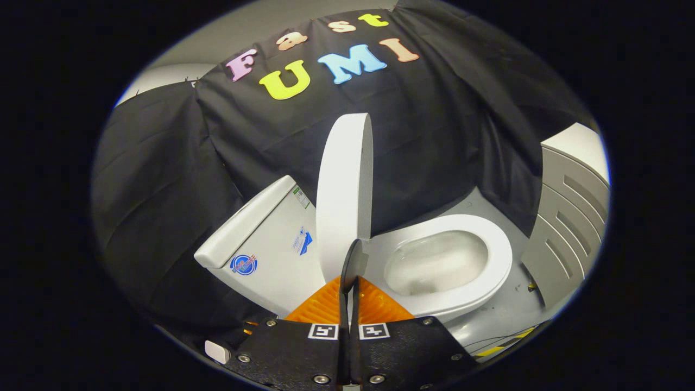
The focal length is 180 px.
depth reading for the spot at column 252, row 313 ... 77.5 centimeters
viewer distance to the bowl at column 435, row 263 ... 46.1 centimeters
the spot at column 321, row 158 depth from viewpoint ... 102.9 centimeters
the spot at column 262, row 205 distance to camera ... 36.2 centimeters
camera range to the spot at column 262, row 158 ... 96.4 centimeters
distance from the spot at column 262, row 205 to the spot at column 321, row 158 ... 73.5 centimeters
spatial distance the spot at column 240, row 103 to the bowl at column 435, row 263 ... 143.0 centimeters
